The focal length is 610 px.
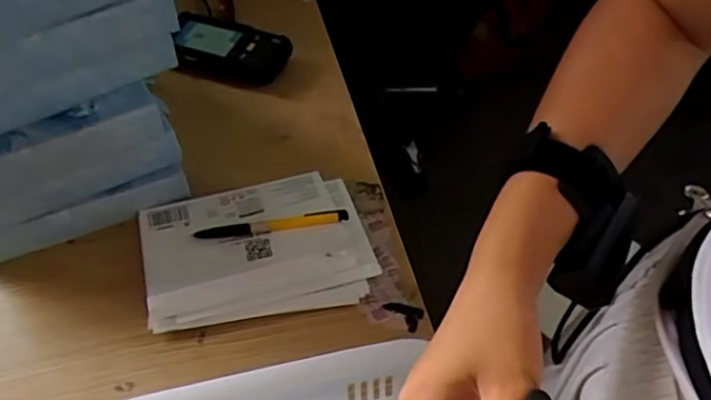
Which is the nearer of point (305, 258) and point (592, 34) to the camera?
point (592, 34)

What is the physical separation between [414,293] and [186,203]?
23.8 cm

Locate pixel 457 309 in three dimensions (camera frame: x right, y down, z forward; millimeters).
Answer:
(50, 53, 296)

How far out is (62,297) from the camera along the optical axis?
53.1 centimetres

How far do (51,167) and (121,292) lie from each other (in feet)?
0.399

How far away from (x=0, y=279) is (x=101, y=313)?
0.103m

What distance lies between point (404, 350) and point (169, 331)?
0.713ft

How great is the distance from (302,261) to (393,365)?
0.527 feet

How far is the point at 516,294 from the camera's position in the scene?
282mm

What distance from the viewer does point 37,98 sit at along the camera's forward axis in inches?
19.38

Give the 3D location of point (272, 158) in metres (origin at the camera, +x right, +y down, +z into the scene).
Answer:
(-0.089, -0.044, 0.654)

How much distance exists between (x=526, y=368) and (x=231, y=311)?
11.94 inches

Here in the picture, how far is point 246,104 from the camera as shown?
0.703m

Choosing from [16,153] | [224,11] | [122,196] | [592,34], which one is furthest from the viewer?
[224,11]

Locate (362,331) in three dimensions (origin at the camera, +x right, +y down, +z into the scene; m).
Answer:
(0.006, 0.112, 0.515)

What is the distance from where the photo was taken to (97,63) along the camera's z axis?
50.5 centimetres

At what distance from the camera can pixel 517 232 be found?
296 mm

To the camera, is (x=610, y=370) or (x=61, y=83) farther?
(x=61, y=83)

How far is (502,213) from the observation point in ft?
1.019

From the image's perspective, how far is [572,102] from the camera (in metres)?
0.341

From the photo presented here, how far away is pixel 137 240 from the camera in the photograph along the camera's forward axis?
57.0 centimetres

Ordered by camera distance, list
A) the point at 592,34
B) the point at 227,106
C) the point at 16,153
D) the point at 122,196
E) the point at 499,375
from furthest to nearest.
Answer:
the point at 227,106, the point at 122,196, the point at 16,153, the point at 592,34, the point at 499,375

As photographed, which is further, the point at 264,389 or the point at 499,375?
the point at 264,389
